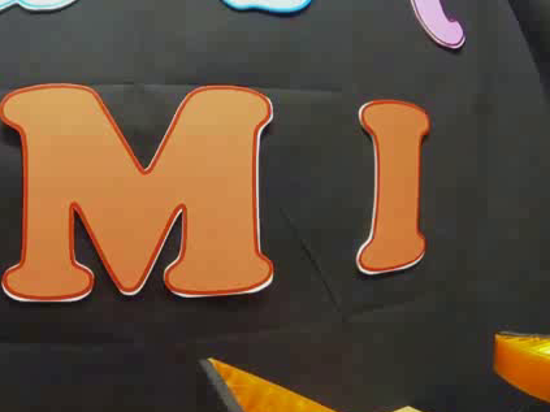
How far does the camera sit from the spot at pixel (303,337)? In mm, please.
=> Maybe 678 millimetres.
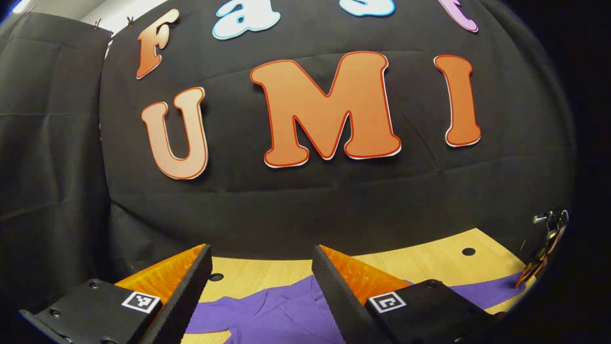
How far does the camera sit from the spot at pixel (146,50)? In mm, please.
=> Maybe 593 millimetres.
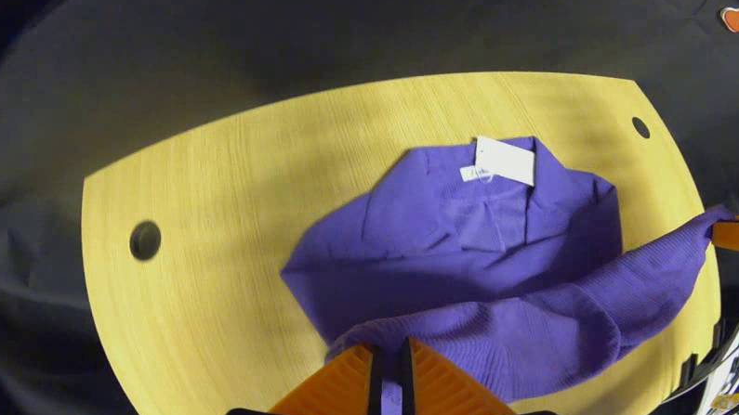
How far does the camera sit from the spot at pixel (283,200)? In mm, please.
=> Maybe 340 millimetres.
